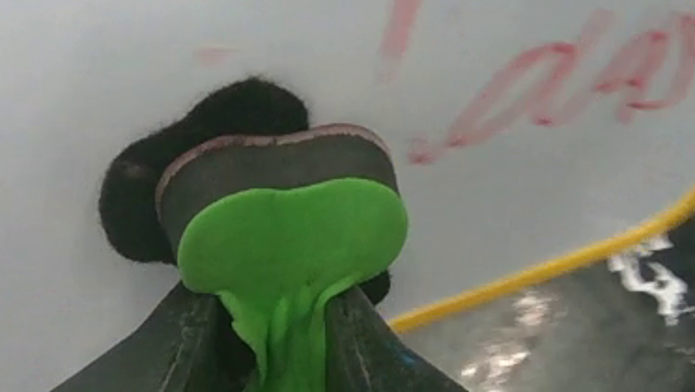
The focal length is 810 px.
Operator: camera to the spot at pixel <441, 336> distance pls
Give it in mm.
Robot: about 192 mm
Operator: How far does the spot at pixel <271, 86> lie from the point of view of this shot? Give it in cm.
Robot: about 11.7 cm
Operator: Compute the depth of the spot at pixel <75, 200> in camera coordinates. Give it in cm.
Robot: about 11.8 cm
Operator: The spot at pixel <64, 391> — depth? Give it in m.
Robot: about 0.089 m
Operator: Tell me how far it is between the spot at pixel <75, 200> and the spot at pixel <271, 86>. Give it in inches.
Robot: about 1.3 in
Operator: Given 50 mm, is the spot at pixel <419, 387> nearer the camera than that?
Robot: nope
